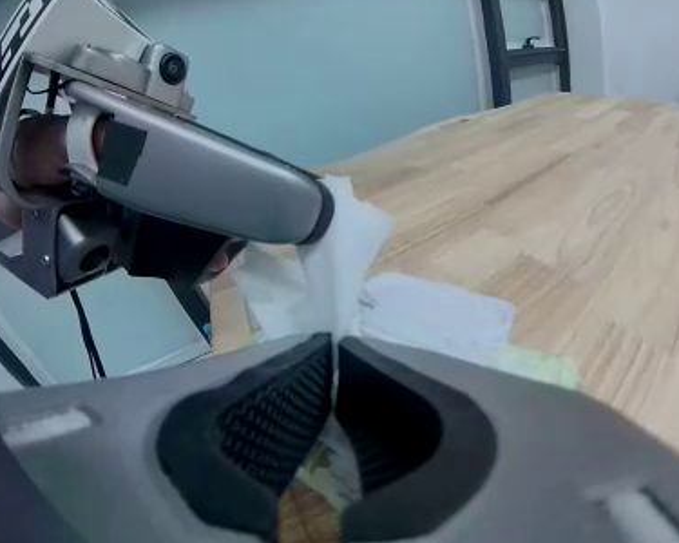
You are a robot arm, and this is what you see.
Pixel (326,84) is how far from the camera (centimetres)? 85.8
Work out which of pixel (372,286) and pixel (221,13) is closer to the camera. pixel (372,286)
How far back from the lens is pixel (542,29) (centimetres)? 116.6
